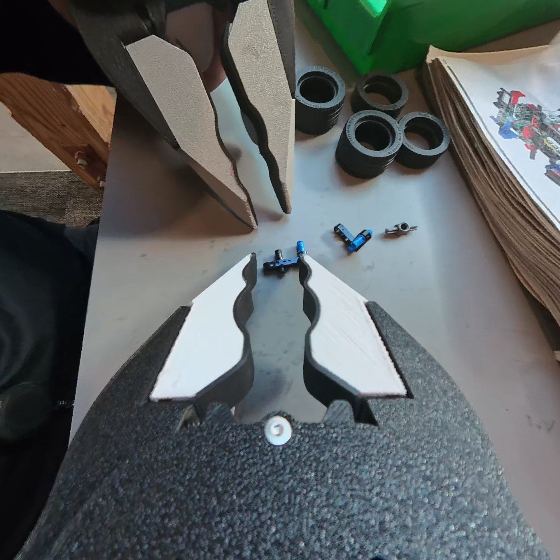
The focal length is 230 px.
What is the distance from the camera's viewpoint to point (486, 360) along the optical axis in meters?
0.153

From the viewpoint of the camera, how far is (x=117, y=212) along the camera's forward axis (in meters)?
0.165

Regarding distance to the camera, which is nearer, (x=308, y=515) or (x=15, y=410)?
(x=308, y=515)

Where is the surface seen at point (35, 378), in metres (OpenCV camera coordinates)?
(-0.148, 0.060, 0.143)

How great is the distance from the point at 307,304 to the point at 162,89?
121mm

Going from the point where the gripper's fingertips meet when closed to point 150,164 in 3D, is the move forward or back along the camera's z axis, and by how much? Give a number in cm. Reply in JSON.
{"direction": "forward", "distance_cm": 2.3}

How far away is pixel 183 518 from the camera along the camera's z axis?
0.040 metres

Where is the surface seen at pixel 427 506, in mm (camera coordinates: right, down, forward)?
(26, 40, 41)

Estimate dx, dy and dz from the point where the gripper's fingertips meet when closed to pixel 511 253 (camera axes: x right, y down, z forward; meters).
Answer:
(0.166, -0.005, 0.015)

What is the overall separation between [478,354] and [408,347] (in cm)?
11.9

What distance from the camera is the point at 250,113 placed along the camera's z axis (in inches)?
5.21

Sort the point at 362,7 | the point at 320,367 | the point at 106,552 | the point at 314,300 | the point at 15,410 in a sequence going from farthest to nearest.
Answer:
1. the point at 362,7
2. the point at 15,410
3. the point at 314,300
4. the point at 320,367
5. the point at 106,552

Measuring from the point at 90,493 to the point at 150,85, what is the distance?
147 millimetres

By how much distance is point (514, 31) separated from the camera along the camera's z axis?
23.0cm

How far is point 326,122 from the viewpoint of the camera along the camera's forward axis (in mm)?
182

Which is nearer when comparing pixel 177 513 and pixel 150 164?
pixel 177 513

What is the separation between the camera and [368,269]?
0.540 feet

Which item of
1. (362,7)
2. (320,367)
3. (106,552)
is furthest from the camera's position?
(362,7)

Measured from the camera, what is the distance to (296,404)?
0.140m

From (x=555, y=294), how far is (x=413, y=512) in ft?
0.613

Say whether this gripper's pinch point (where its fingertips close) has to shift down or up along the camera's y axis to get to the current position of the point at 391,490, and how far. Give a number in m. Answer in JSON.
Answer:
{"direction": "down", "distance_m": 0.053}

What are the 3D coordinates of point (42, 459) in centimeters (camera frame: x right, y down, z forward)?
(-15.1, 11.4, 15.0)

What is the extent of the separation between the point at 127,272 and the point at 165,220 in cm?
4.3

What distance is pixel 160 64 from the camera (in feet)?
0.349

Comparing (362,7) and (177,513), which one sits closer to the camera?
(177,513)

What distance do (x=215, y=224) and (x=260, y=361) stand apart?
0.323ft

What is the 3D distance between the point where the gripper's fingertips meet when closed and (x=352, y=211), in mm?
70
